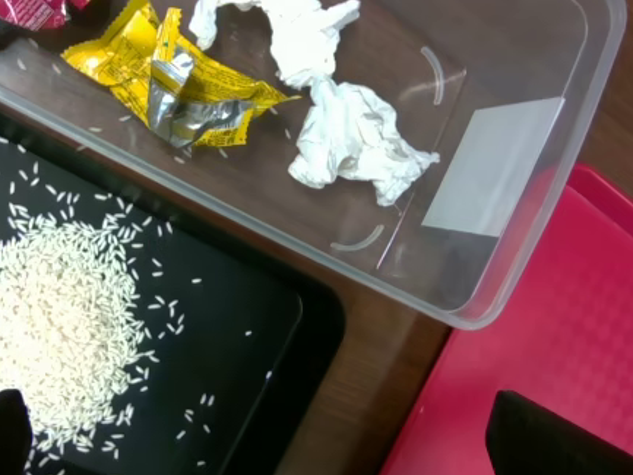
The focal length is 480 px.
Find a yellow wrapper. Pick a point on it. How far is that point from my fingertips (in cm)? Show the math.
Where the fingertips would meet: at (258, 415), depth ≈ 9.5 cm
Yellow wrapper: at (120, 57), depth ≈ 24.6 cm
Ahead = object depth − fingertip depth = 24.6 − 9.5 = 15.1 cm
Right of the fingertips ≈ -7.3 cm
Down from the fingertips ≈ -13.2 cm
Distance = √(ahead² + right² + down²) = √(15.1² + (-7.3)² + (-13.2)²) = 21.3 cm
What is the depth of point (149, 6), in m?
0.241
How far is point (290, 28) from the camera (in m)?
0.256
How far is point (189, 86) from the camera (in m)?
0.240
